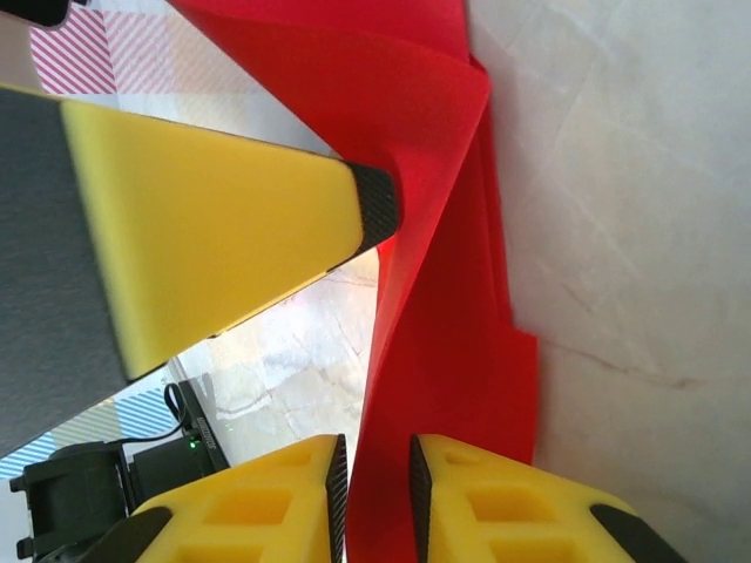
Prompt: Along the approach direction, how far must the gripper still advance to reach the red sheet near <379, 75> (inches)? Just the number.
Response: 1.1

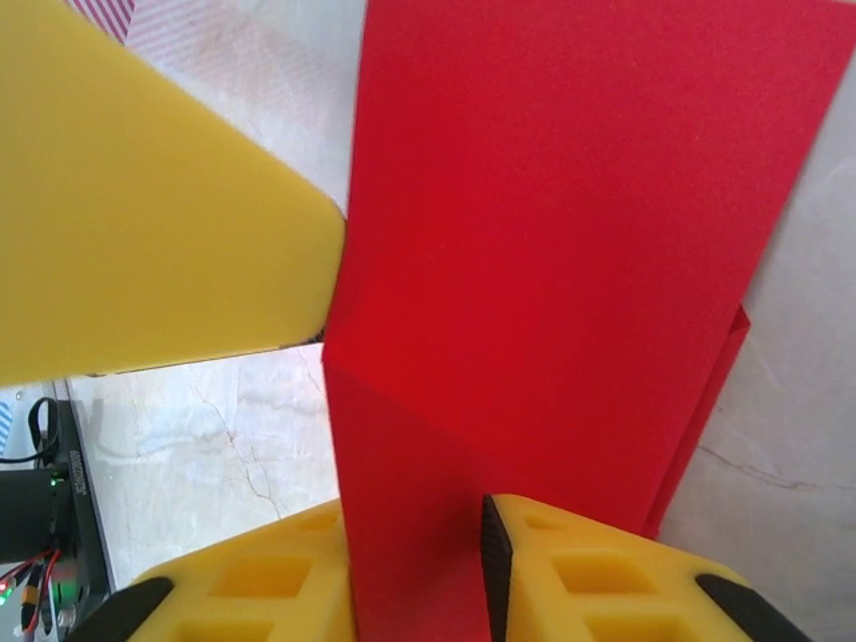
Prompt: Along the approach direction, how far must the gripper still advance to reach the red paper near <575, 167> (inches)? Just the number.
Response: 1.7

